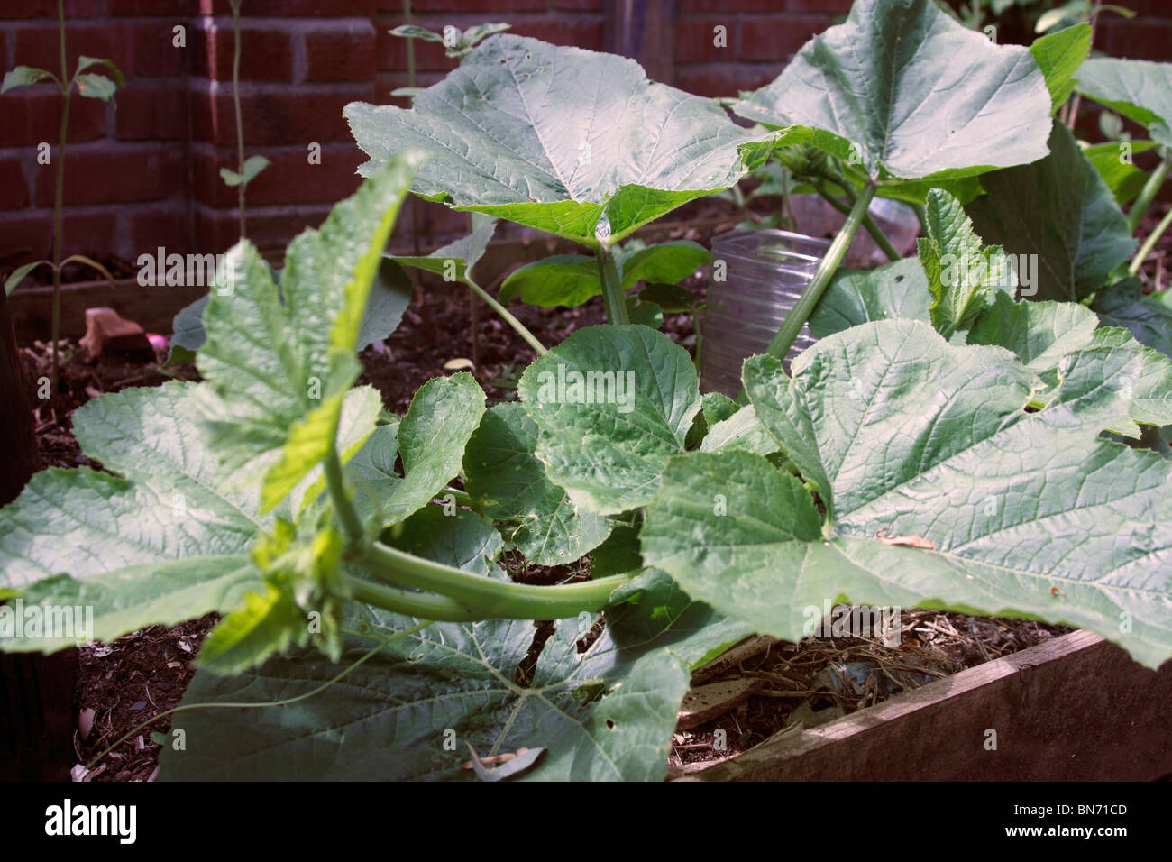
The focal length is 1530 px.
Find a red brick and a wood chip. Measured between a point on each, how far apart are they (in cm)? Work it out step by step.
Red brick: at (277, 116), depth ≈ 164.0 cm
Wood chip: at (733, 658), depth ≈ 112.0 cm
Gap across the image ≈ 66.6 cm
Depth gap = 164.0 - 112.0 = 52.0 cm
Distance = √(gap across the image² + depth gap²) = √(66.6² + 52.0²) = 84.5 cm
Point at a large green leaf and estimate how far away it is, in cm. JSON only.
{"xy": [437, 707], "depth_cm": 97.1}
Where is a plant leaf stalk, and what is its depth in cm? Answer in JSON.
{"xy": [449, 580], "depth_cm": 87.7}
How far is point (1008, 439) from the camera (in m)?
0.965
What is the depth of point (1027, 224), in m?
1.394
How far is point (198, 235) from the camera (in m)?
1.700
